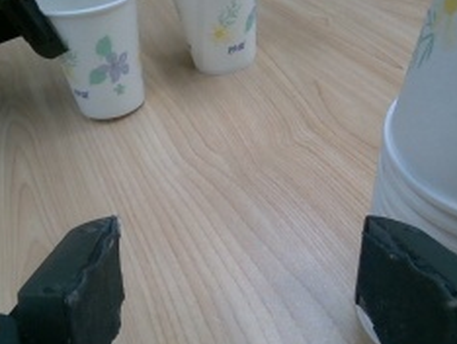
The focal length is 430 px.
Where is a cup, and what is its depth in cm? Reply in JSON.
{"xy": [217, 12], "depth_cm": 30.5}
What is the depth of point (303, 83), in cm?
32.0
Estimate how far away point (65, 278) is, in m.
0.07
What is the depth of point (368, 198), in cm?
23.7
